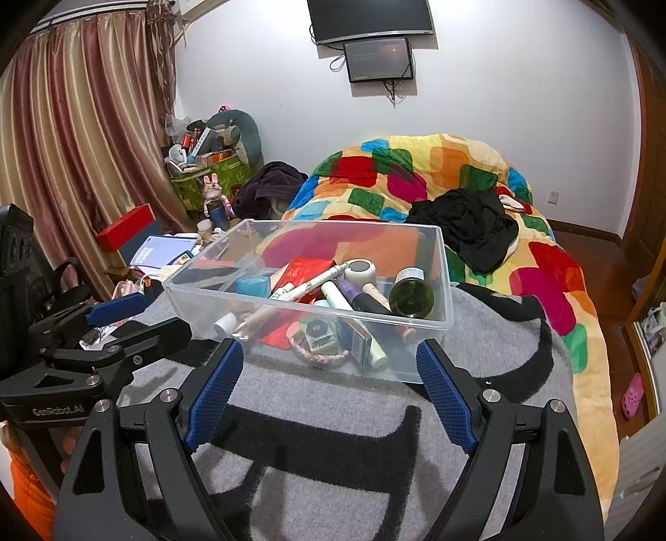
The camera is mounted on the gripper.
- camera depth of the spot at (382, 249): 30.0 cm
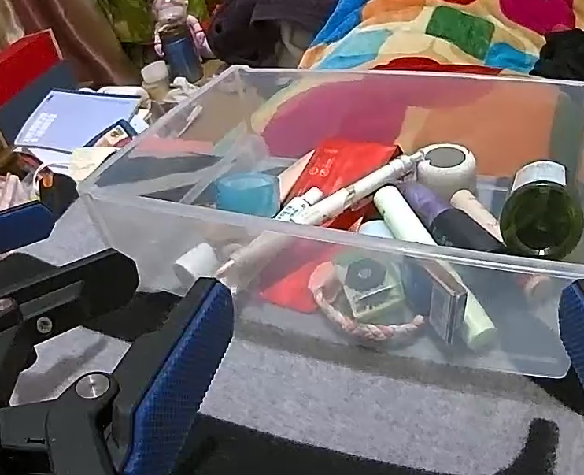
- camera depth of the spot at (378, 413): 19.7 cm
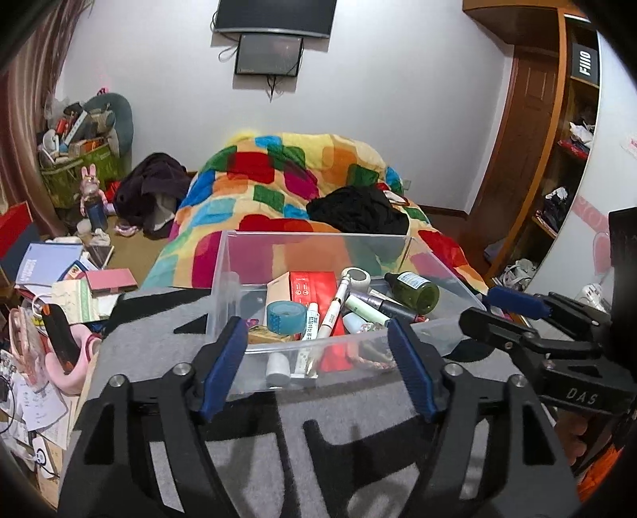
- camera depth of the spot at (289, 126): 150.0 cm
